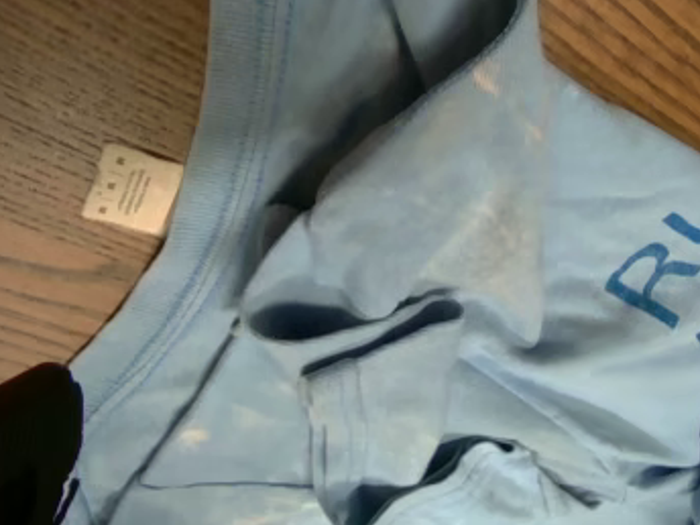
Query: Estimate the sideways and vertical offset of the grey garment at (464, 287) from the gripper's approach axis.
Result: 2.2 centimetres right, 5.3 centimetres down
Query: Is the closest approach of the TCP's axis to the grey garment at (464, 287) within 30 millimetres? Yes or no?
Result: no
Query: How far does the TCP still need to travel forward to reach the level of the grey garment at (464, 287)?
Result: 9.9 centimetres
